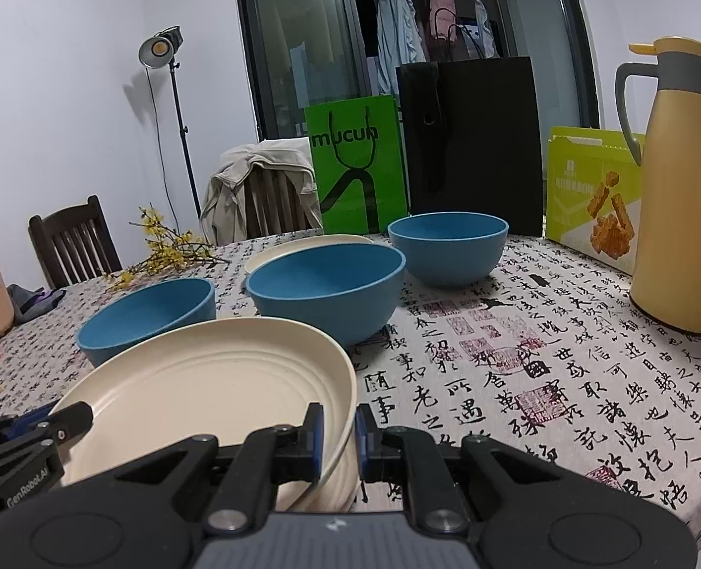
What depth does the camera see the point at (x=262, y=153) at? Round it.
1.4 m.
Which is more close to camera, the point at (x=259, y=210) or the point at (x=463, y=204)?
The point at (x=463, y=204).
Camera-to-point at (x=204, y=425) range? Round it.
0.2 m.
